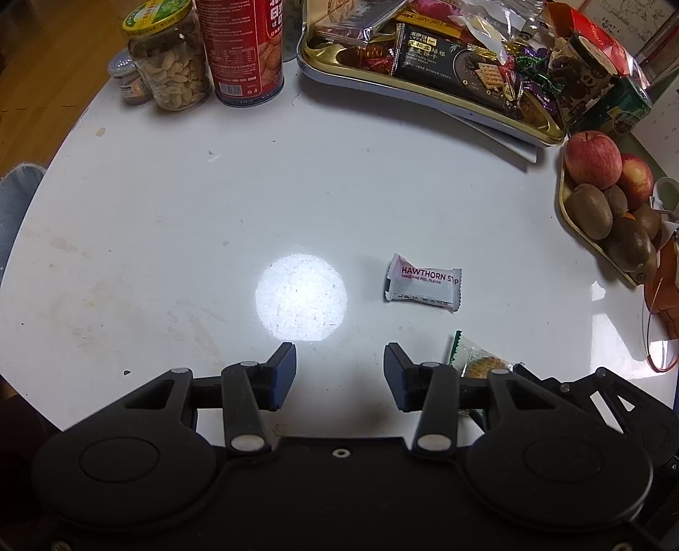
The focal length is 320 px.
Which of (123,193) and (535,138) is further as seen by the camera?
(535,138)

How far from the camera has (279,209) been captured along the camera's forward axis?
0.841ft

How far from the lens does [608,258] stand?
279 millimetres

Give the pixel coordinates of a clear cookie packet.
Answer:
[478,365]

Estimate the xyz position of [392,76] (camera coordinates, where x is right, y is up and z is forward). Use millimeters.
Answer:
(45, 181, 243)

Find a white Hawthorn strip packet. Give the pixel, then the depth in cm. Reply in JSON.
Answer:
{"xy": [425, 283], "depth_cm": 24.2}

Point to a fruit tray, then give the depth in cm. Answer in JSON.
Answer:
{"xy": [568, 216], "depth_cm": 28.8}

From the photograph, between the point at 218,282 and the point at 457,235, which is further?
the point at 457,235

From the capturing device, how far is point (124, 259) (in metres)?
0.229

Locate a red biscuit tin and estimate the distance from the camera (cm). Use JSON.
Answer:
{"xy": [245, 47], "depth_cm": 20.5}

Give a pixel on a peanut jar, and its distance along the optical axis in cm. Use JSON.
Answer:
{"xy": [170, 63], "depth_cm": 20.3}

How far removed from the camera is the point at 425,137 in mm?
294

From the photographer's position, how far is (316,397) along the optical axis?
22.5cm

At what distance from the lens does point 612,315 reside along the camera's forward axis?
10.96 inches

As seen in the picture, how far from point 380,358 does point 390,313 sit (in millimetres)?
37

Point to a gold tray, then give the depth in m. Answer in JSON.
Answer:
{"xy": [548, 130], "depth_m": 0.256}

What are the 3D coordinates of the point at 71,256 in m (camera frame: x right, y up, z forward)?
(-0.262, 0.018, 0.221)

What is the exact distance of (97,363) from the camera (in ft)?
0.671

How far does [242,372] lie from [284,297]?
5.77 inches

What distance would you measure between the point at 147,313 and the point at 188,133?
0.178 m

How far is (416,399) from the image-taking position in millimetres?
104

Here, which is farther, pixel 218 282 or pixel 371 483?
pixel 218 282

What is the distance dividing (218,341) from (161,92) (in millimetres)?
243
